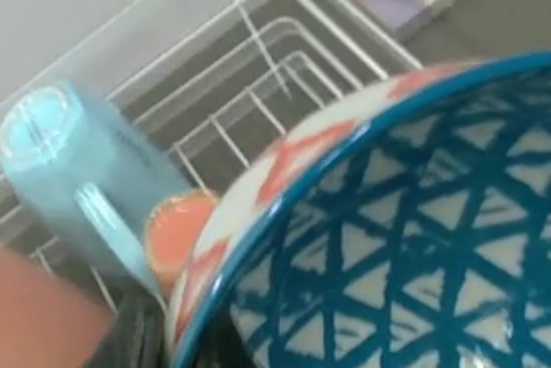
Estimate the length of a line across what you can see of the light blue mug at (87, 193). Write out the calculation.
True span ≈ 7.6 cm
Edges: (53, 231), (142, 134)
Span in the image = √((142 - 53)² + (231 - 134)²) = 132 px
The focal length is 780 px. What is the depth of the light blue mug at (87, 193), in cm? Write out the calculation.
Depth = focal length × true span / span in the image = 780 × 7.6 / 132 = 44.9 cm
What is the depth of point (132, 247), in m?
0.421
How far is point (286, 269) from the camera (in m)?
0.165
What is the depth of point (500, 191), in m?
0.163
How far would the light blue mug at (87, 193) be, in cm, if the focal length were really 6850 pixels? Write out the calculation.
Depth = focal length × true span / span in the image = 6850 × 7.6 / 132 = 394.4 cm
